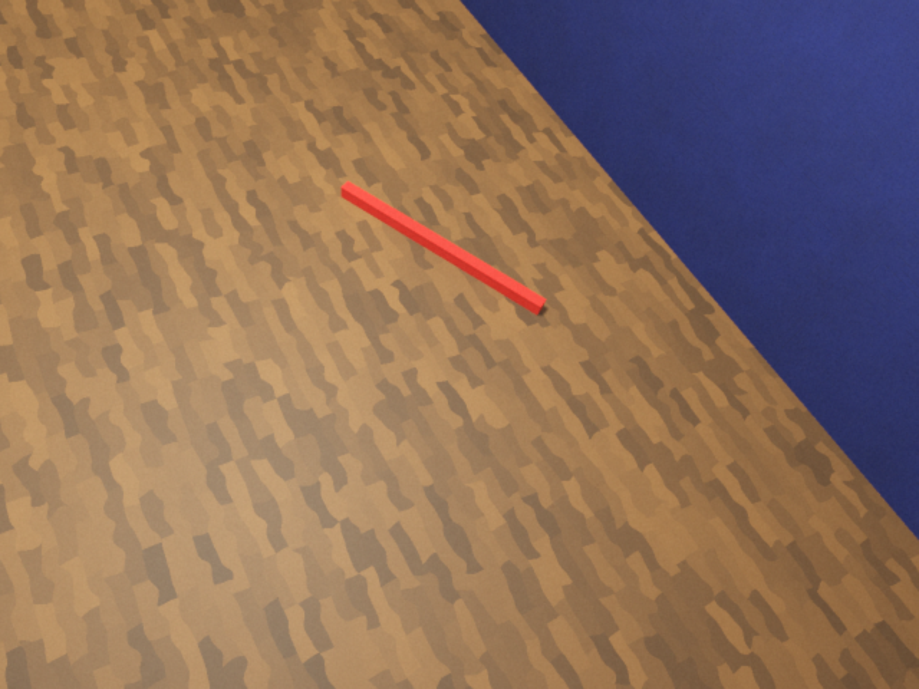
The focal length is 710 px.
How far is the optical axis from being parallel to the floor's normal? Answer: 34 deg
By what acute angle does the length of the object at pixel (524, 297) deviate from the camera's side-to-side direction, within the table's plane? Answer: 32 deg
